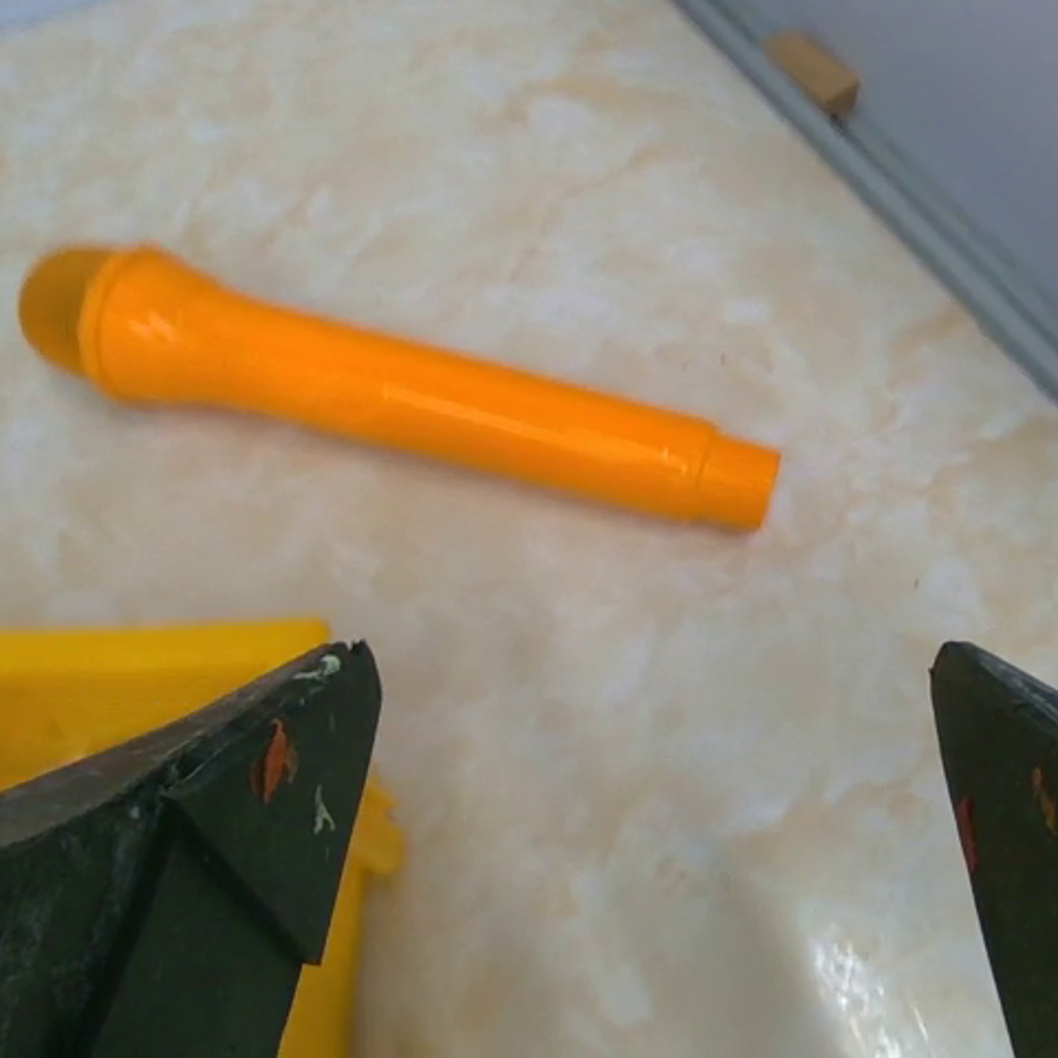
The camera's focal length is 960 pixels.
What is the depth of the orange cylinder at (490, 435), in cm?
28.4
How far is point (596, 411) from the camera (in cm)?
27.2
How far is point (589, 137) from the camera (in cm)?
37.4
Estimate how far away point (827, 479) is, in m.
0.298
